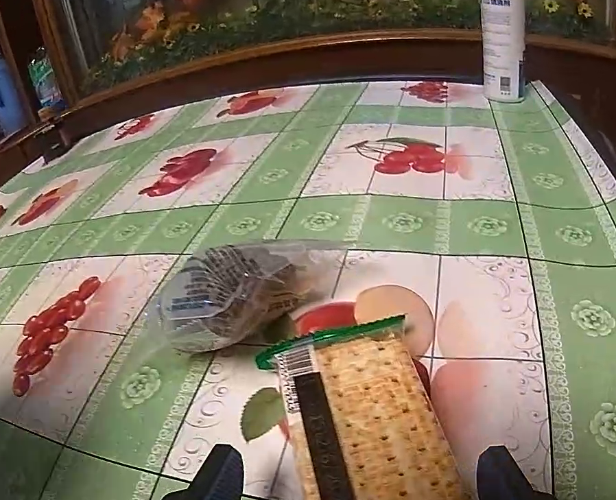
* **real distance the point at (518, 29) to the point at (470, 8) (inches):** 32.2
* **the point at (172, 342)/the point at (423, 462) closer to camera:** point at (423, 462)
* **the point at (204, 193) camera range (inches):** 12.8
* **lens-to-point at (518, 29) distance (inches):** 14.0
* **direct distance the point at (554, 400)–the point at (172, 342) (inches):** 5.8
